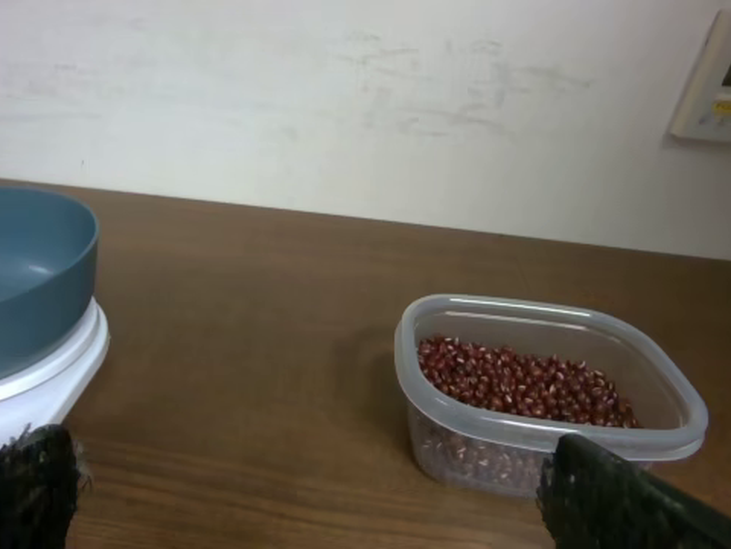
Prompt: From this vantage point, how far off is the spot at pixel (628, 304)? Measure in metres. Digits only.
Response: 0.52

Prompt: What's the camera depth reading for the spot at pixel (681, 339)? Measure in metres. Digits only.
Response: 0.48

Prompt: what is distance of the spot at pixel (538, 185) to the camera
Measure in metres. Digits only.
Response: 0.61

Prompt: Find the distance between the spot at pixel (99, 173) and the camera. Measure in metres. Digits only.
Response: 0.60

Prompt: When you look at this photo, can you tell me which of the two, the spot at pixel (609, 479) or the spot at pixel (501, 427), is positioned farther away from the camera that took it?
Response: spot at pixel (501, 427)

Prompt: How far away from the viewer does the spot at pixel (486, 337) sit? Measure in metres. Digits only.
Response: 0.35

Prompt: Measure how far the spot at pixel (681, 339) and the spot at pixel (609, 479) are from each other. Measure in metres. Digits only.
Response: 0.47

